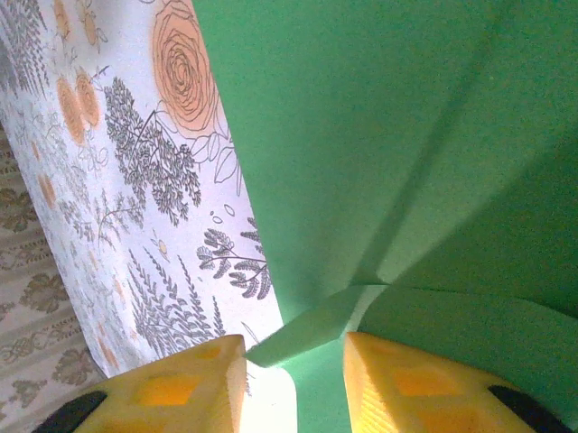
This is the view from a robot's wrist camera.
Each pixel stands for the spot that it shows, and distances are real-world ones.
Q: Can you estimate how far pixel (396,42) is from pixel (123,241)?
A: 0.206 meters.
Q: Pixel (260,280) — depth?
A: 0.116 meters.
Q: I want to know how far pixel (213,303) is from pixel (517,36).
A: 0.135 meters.
Q: What distance is pixel (497,352) from the camera at?
A: 0.063 meters.
Q: From the viewpoint of this shot, is pixel (396,42) under 0.1 meters away? Reply YES or NO.
A: YES.
Q: Depth of pixel (123,241) from the viewer?
A: 0.219 meters.
